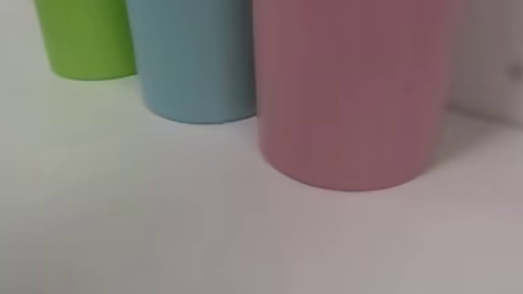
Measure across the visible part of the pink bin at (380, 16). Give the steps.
Actual size ≈ 14.2 cm
Endpoints: (254, 24), (460, 12)
Size in pixels = sqrt((460 - 254)^2 + (24 - 12)^2) = 206 px
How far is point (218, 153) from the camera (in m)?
0.48
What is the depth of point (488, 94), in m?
0.49
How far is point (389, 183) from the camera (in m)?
0.42
